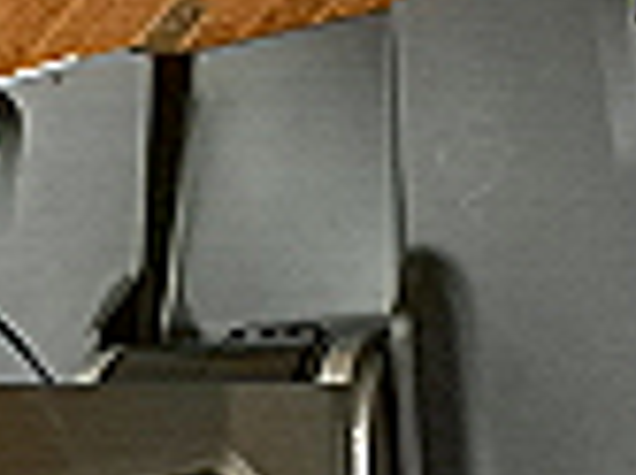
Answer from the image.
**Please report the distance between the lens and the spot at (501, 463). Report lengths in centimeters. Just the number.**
37.8

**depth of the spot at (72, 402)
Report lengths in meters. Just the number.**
0.202

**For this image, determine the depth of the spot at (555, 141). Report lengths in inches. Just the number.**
16.1

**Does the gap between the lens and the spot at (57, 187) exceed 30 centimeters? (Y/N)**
Y.

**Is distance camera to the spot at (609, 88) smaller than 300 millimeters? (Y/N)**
N.

